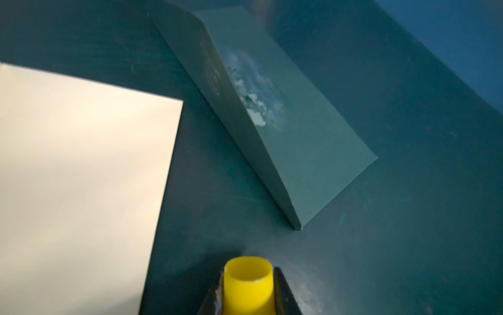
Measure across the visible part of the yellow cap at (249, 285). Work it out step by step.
Physical size ≈ 2.1 cm
Edge pixels: (223, 285), (273, 285)
Size in the image = 273 − 223 = 50 px
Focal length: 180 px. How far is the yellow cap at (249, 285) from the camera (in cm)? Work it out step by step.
Depth = focal length × physical size ÷ size in the image = 180 × 2.1 ÷ 50 = 7.6 cm
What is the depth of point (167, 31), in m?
0.14
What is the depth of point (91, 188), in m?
0.10
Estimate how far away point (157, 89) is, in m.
0.13
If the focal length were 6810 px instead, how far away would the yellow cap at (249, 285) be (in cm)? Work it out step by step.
Depth = focal length × physical size ÷ size in the image = 6810 × 2.1 ÷ 50 = 286.0 cm
